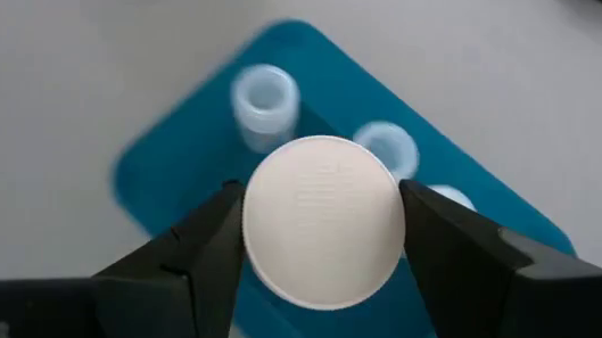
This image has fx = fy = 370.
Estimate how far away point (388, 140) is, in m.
0.185
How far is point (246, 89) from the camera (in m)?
0.190
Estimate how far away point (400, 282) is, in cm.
21.8
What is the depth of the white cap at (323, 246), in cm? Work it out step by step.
Real size ≈ 4.7 cm
Edges: (323, 135), (323, 310)
Apparent size = 310 - 135 = 175 px
Depth = focal length * real size / apparent size = 370 * 4.7 / 175 = 9.9 cm
